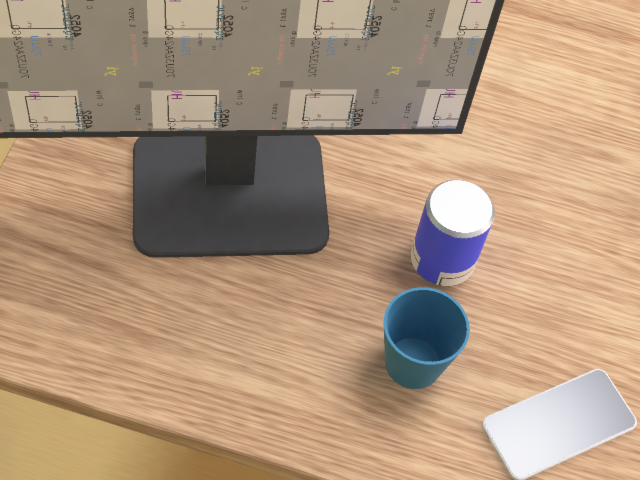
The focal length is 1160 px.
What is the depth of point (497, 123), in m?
1.434
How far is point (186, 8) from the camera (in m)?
1.072
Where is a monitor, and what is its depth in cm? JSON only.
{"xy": [237, 99], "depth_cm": 119.0}
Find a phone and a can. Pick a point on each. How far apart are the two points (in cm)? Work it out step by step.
Phone: pixel (558, 424), depth: about 121.6 cm
Can: pixel (452, 232), depth: about 121.1 cm
Difference across the image: about 22.9 cm
Depth difference = 121.6 - 121.1 = 0.5 cm
Straight-line distance = sqrt(difference across the image^2 + depth difference^2) = sqrt(22.9^2 + 0.5^2) = 22.9 cm
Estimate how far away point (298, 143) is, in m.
1.377
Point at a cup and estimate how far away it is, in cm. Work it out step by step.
Position in the image: (423, 336)
Edges: (427, 288), (427, 386)
Span in pixels = 386 - 288 = 98 px
Actual span: about 10.3 cm
Distance from the camera = focal length * actual span / span in pixels = 1160 * 10.3 / 98 = 121.9 cm
